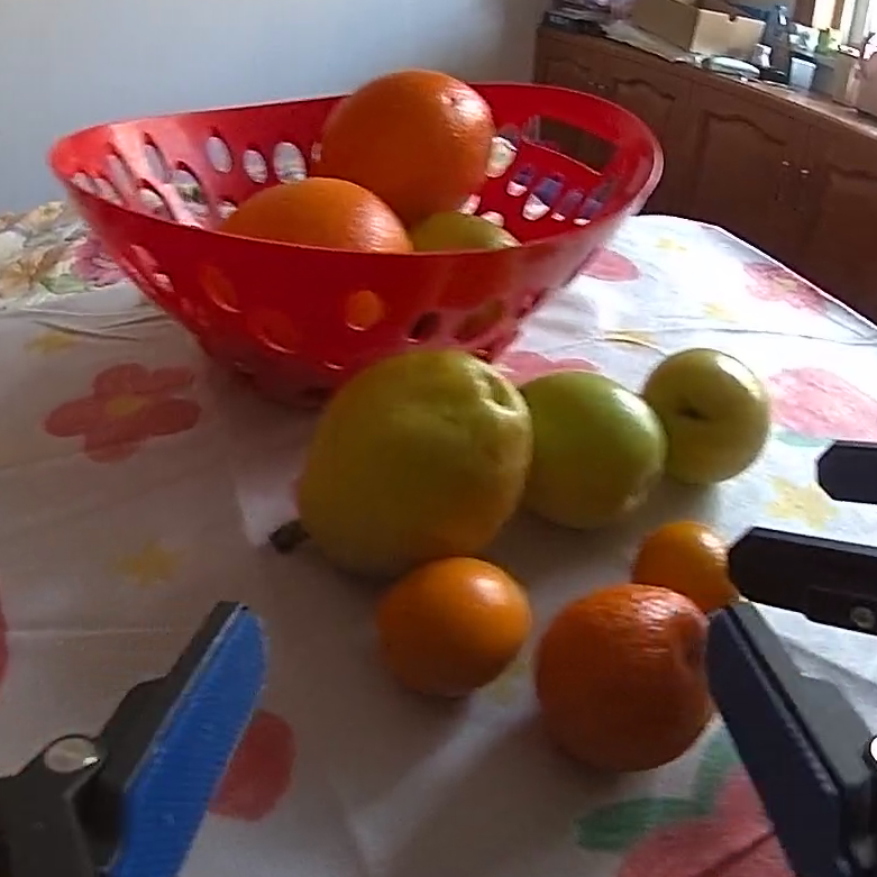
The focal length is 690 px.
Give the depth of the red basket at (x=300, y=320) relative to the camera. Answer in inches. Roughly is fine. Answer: approximately 8 in
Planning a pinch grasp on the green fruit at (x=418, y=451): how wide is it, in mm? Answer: approximately 56 mm
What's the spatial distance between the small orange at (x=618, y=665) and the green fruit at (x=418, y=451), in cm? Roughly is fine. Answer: approximately 7 cm
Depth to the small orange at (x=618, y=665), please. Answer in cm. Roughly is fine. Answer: approximately 14 cm
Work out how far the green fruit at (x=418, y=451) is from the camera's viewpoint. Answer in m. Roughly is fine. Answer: approximately 0.16 m
